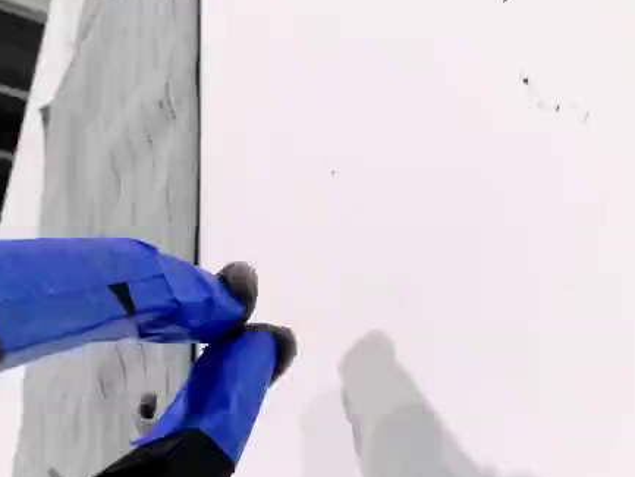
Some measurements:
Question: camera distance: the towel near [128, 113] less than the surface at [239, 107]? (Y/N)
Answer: N

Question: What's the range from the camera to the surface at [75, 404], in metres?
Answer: about 0.364 m

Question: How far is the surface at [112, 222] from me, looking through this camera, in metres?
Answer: about 0.358 m

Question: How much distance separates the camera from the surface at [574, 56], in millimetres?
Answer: about 124 mm

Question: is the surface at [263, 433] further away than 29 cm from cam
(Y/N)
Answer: N

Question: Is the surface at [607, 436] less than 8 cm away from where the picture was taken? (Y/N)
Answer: N

